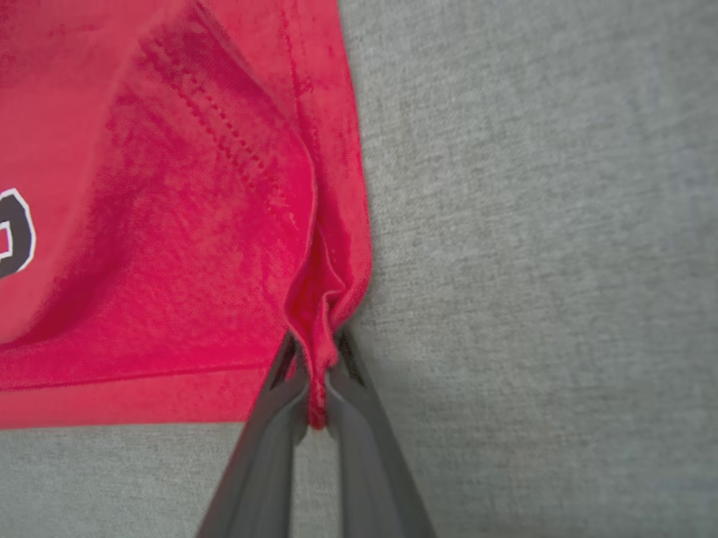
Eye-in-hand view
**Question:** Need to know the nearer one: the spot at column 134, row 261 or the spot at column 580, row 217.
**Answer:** spot at column 580, row 217

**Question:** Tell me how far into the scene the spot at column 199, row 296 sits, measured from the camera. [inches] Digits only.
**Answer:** 5

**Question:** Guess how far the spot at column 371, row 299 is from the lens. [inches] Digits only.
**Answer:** 4

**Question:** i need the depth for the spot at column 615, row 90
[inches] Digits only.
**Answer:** 4

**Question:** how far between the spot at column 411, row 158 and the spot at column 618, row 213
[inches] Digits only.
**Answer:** 2

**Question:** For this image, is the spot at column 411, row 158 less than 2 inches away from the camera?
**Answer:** No.

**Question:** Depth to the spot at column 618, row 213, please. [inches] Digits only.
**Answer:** 4

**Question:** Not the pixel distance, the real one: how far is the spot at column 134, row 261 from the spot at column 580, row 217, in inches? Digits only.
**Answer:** 5

